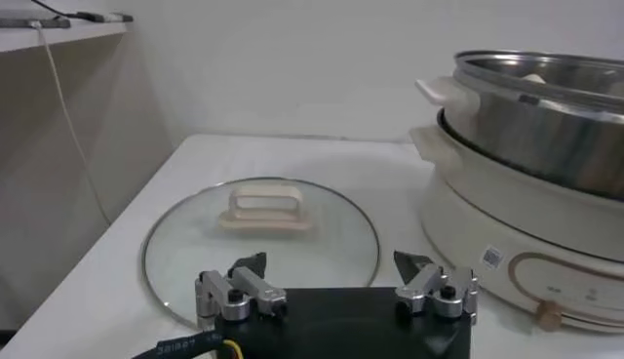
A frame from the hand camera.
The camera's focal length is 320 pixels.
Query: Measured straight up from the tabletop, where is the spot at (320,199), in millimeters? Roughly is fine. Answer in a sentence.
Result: Relative to the tabletop, the height of the spot at (320,199) is 0 millimeters.
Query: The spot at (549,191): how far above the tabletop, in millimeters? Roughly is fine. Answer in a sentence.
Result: Relative to the tabletop, the height of the spot at (549,191) is 138 millimeters.
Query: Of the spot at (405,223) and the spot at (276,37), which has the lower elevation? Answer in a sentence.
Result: Of the spot at (405,223) and the spot at (276,37), the spot at (405,223) is lower.
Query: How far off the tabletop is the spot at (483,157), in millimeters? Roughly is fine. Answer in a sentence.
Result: Measured up from the tabletop, the spot at (483,157) is at 146 millimeters.
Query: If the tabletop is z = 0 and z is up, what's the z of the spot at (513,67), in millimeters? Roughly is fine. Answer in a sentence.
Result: Measured up from the tabletop, the spot at (513,67) is at 200 millimeters.
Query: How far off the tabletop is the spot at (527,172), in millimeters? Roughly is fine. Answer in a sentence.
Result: The spot at (527,172) is 148 millimeters above the tabletop.
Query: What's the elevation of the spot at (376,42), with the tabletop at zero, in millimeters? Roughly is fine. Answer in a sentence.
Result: Measured up from the tabletop, the spot at (376,42) is at 198 millimeters.
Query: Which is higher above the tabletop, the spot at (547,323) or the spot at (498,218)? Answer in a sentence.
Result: The one that's higher is the spot at (498,218).
